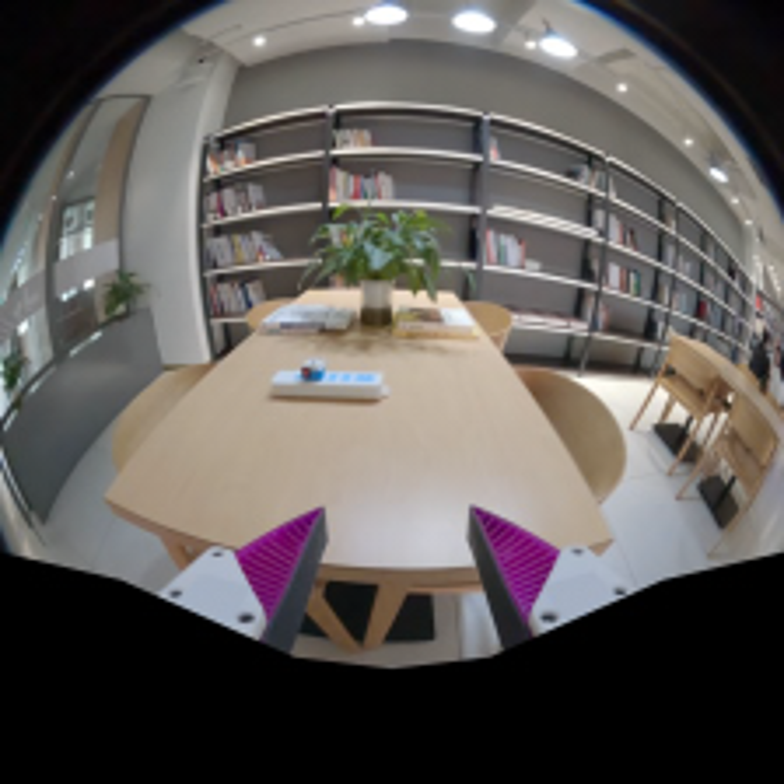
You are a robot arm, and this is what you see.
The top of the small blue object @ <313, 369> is 55 mm above the tabletop.
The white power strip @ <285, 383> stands 31 mm high.
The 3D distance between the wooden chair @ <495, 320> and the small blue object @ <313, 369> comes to 931 mm.
